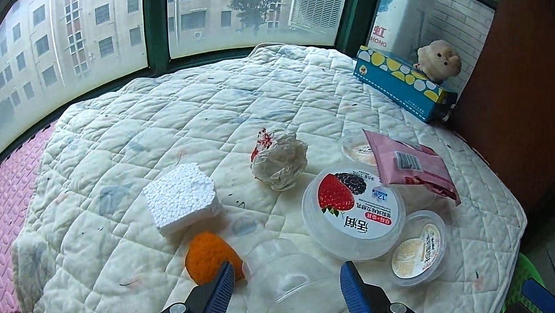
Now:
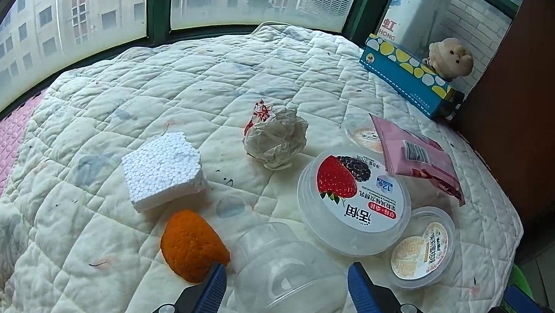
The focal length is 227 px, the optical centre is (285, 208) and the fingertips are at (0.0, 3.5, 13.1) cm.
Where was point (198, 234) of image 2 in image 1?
[218, 251]
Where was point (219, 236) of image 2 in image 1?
[236, 252]
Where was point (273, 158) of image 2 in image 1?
[278, 180]
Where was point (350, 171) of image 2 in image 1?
[347, 186]
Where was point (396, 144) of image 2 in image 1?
[389, 156]
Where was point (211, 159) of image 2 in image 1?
[223, 184]
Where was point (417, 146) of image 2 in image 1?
[409, 155]
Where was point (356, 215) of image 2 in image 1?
[354, 225]
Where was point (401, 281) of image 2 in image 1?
[400, 280]
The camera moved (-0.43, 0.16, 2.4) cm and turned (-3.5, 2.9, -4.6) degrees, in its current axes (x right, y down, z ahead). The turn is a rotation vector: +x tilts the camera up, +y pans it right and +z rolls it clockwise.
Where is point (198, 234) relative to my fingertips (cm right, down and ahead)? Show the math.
Match in image 1: (218, 251)
Lens distortion: small
With the camera's turn undone = (218, 251) rotated by (3.5, -2.9, 4.6) degrees = (203, 231)
Parallax in x = 203 - 198 = 5 px, too small to triangulate
Depth ≈ 13.5 cm
Right of the camera ≈ -5.5 cm
Down from the camera ≈ 1.6 cm
Offset = (right, down, depth) - fingertips = (-5.5, 1.6, 13.5) - (0.0, 3.5, 13.1) = (-5.5, -1.9, 0.4) cm
Would closing now pinch that exact spot? no
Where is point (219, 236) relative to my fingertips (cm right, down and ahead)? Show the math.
Match in image 1: (236, 252)
Lens distortion: small
With the camera's turn undone = (236, 252) rotated by (3.5, -2.9, 4.6) degrees = (222, 234)
Parallax in x = 222 - 219 = 3 px, too small to triangulate
Depth ≈ 14.8 cm
Right of the camera ≈ -4.5 cm
Down from the camera ≈ 1.9 cm
Offset = (right, down, depth) - fingertips = (-4.5, 1.9, 14.8) - (0.0, 3.5, 13.1) = (-4.5, -1.6, 1.7) cm
Would closing now pinch that exact spot? no
